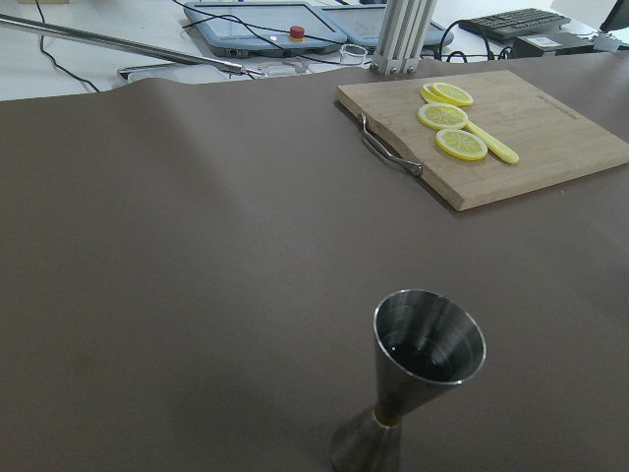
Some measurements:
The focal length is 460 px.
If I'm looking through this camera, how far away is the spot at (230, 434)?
26 cm
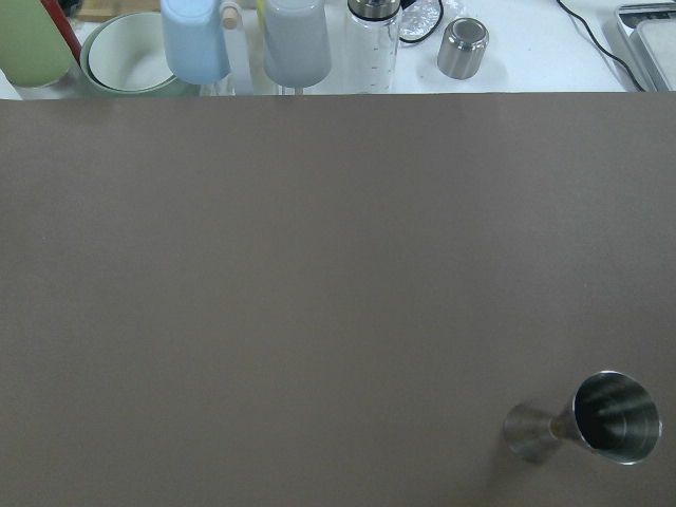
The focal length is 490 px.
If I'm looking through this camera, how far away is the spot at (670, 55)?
63 cm
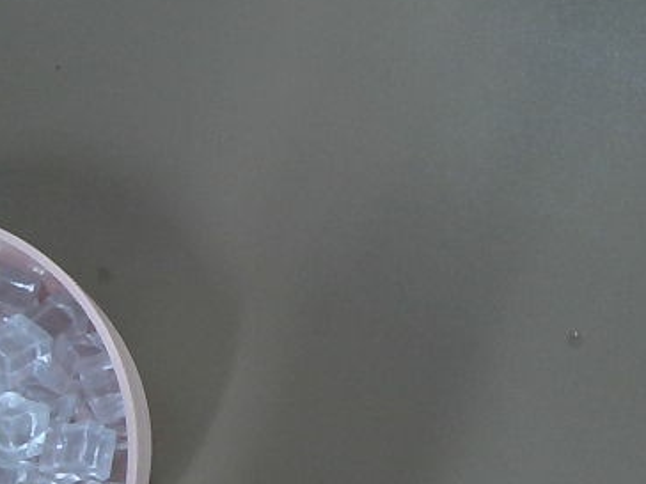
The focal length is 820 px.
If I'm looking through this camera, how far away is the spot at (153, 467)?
41 cm
